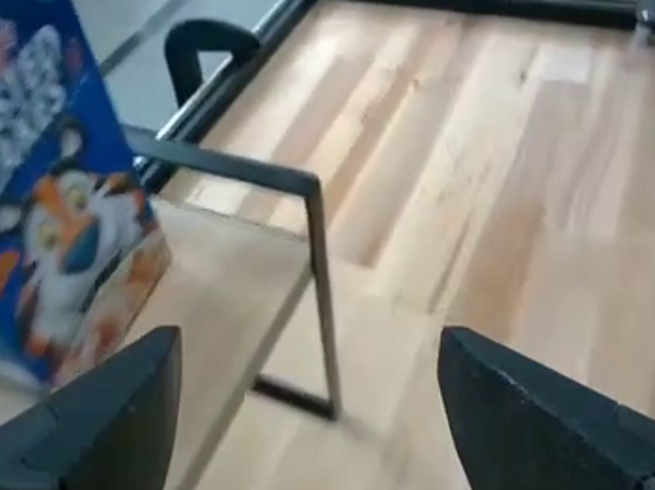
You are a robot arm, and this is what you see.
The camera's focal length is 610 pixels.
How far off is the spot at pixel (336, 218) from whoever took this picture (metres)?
Its depth is about 0.441 m.

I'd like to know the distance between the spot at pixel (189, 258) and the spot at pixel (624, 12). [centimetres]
Roughly 50.4 cm in a straight line.

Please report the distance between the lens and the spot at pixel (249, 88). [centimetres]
Estimated at 55.9 cm.

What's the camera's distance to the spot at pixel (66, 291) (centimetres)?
About 17.1 cm.

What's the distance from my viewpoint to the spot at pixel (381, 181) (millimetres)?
463 mm, roughly.

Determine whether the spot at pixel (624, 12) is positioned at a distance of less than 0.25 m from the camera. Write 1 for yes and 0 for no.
0

